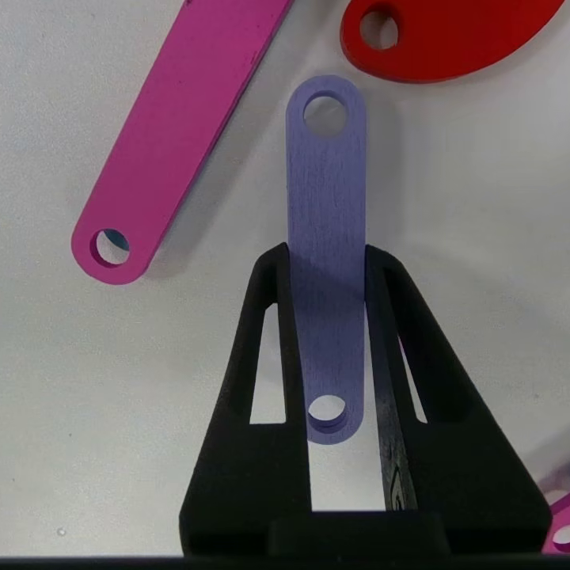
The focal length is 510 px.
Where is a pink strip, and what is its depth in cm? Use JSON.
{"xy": [225, 28], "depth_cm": 11.4}
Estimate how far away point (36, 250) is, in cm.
13.6
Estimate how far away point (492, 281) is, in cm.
13.7
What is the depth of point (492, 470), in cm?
7.1
